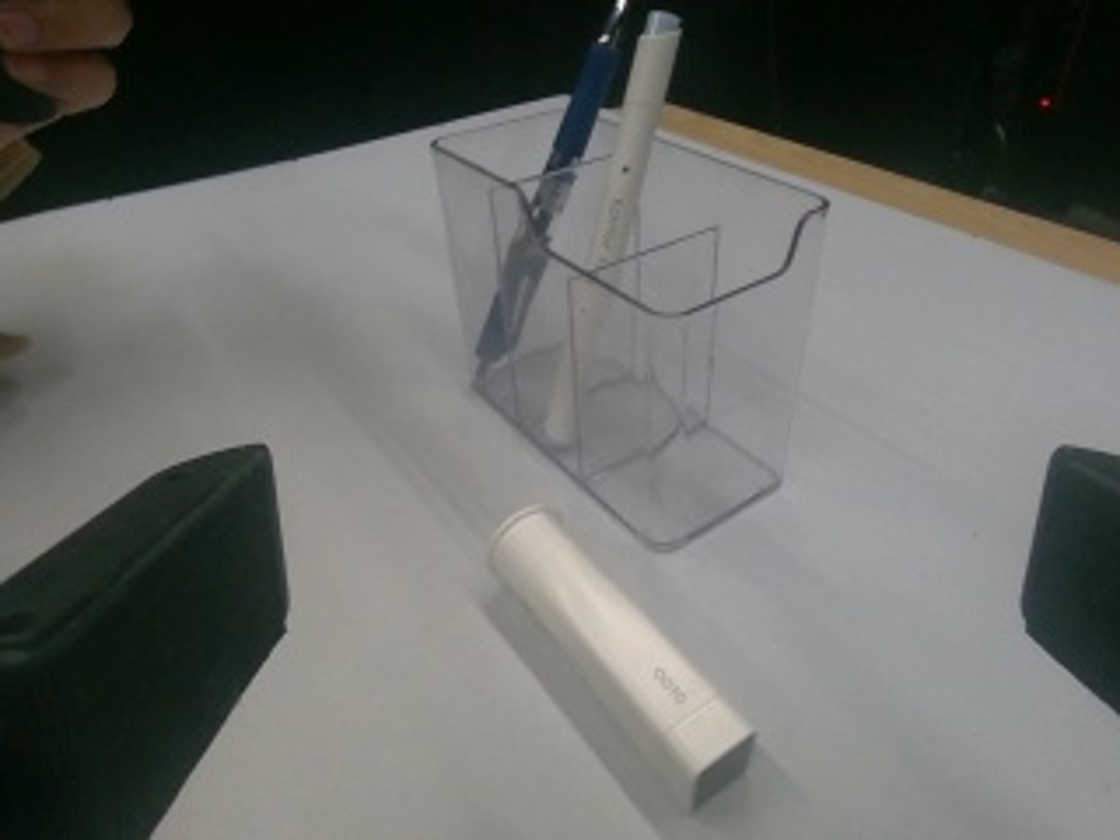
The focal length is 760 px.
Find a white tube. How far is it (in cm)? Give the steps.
Position in the image: (617, 649)
Opposite edges: (498, 534), (725, 777)
Size in pixels = sqrt((725 - 498)^2 + (777 - 534)^2) = 333 px
Actual size: about 8.7 cm
Depth = focal length * actual size / size in pixels = 760 * 8.7 / 333 = 19.9 cm
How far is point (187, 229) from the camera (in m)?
0.473
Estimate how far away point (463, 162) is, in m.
0.245
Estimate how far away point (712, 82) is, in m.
1.415
